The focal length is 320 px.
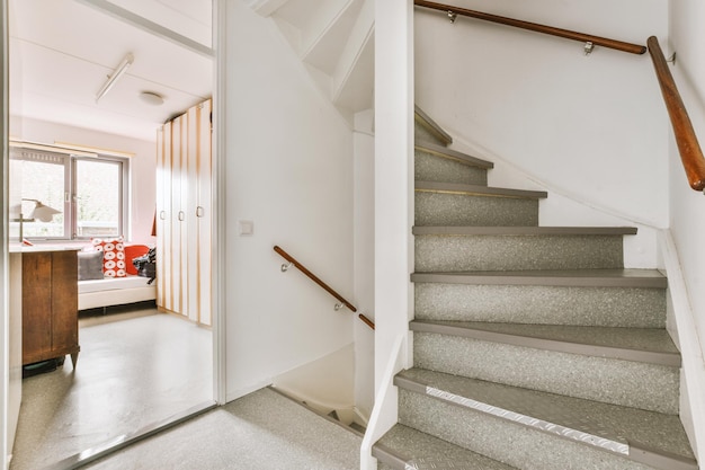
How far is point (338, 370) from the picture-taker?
2801mm

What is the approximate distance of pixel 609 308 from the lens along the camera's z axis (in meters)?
1.27

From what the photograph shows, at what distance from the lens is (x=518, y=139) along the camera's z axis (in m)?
2.14

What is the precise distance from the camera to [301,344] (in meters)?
2.50

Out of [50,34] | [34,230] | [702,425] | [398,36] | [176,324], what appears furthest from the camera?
[34,230]

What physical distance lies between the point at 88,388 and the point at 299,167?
6.97 feet

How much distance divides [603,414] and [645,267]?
0.97 meters

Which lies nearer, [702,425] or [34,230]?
[702,425]

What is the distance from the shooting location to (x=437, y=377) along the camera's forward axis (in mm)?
1303

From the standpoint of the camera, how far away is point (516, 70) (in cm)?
214

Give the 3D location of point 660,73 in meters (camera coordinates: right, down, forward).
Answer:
(1.01, -0.53, 1.06)

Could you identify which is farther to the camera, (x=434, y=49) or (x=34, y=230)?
(x=34, y=230)

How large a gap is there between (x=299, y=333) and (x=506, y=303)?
1.62 meters

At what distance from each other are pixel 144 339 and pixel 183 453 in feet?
7.07

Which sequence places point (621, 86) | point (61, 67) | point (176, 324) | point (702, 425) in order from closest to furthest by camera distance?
1. point (702, 425)
2. point (621, 86)
3. point (61, 67)
4. point (176, 324)

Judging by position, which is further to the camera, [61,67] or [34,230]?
[34,230]

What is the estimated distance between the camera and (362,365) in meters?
2.97

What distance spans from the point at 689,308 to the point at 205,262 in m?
3.76

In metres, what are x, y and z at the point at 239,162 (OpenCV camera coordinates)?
(-0.72, -0.46, 2.06)

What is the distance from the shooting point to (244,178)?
2.09m

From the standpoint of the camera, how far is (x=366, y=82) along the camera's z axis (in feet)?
8.55

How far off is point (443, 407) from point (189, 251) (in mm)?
3508

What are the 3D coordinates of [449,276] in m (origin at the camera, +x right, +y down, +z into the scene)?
(0.42, 0.18, 1.39)
